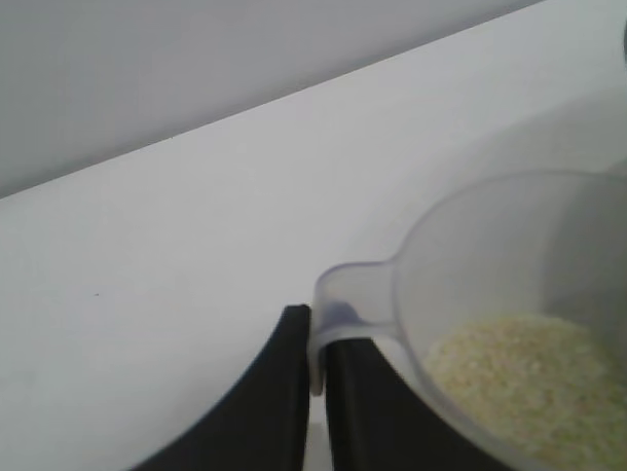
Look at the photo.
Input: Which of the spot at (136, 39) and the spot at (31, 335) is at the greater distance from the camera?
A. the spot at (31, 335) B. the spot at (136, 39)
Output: B
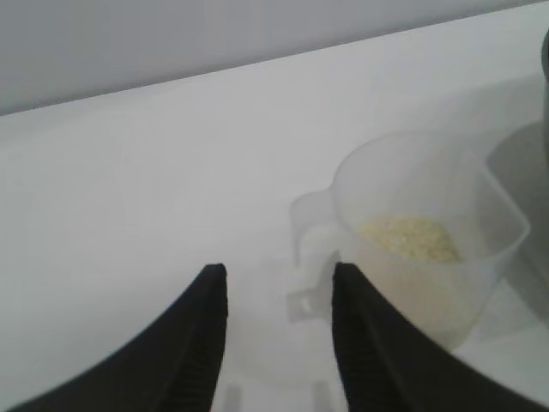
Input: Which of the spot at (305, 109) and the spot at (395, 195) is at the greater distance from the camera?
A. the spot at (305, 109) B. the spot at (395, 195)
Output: A
